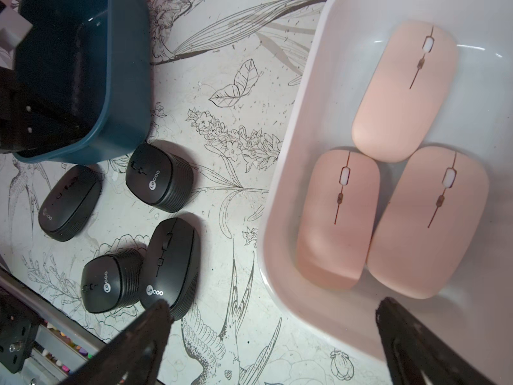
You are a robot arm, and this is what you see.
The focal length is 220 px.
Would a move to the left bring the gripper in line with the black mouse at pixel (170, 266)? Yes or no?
yes
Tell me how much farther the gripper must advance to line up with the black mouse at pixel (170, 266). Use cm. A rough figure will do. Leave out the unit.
10
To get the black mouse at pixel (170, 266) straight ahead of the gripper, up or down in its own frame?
down
